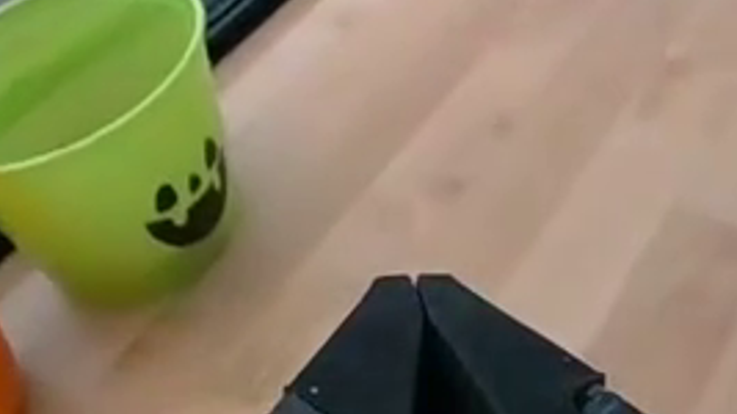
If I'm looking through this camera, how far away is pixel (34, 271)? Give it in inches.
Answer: about 18.9 inches
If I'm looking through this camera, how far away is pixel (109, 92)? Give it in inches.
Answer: about 19.0 inches
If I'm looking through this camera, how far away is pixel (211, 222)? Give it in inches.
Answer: about 17.5 inches
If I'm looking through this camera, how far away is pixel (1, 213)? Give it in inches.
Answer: about 15.4 inches
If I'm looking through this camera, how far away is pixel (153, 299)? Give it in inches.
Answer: about 17.6 inches
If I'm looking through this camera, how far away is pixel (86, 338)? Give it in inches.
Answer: about 17.3 inches
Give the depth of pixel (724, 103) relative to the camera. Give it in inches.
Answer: about 18.3 inches
